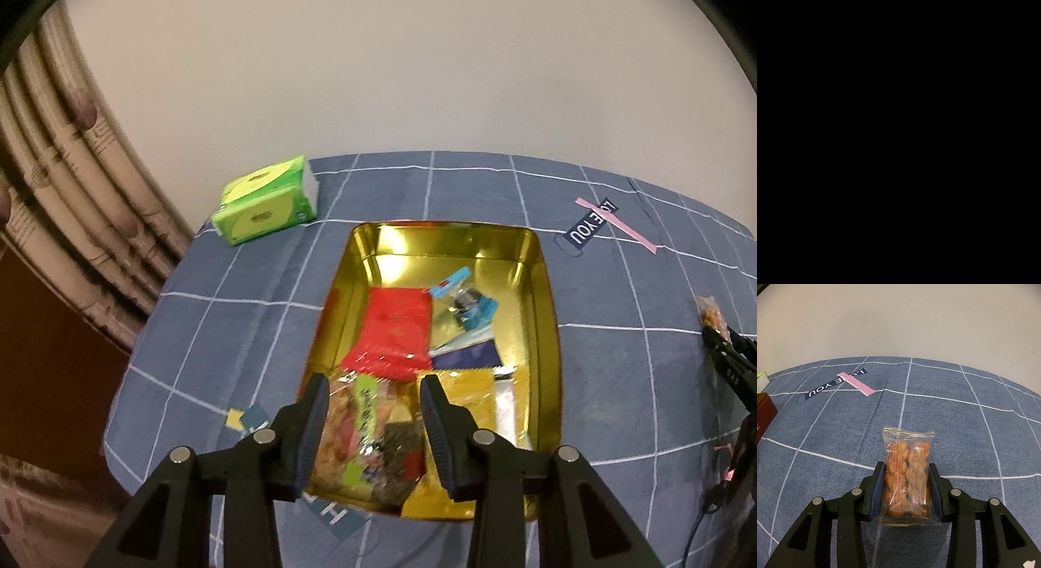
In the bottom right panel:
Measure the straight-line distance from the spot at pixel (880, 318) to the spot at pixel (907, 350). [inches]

5in

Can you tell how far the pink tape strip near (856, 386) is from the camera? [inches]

9in

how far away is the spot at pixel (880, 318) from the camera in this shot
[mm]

254mm

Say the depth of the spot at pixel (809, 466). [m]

0.12m

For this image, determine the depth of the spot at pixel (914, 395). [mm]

203mm

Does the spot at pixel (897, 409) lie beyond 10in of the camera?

no

